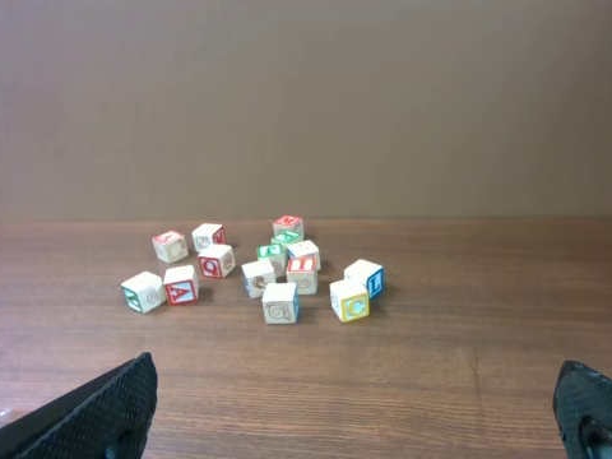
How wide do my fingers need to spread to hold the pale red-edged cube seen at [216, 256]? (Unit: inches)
1.6

